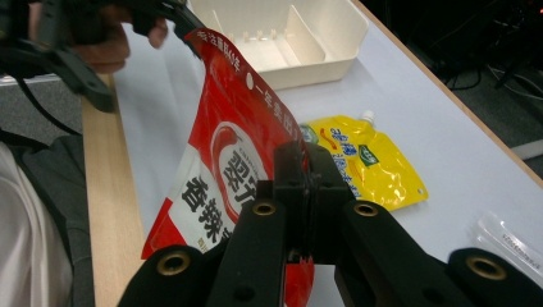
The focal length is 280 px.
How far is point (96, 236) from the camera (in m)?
0.283
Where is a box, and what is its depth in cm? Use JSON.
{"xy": [296, 37], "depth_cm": 45.3}
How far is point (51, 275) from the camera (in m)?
0.268
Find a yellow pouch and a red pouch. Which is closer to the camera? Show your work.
Yellow pouch: pixel (379, 175), depth: about 33.8 cm
Red pouch: pixel (246, 124), depth: about 15.6 cm
Compare the depths: 15.6 < 33.8
Closer: red pouch
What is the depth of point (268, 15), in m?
0.449
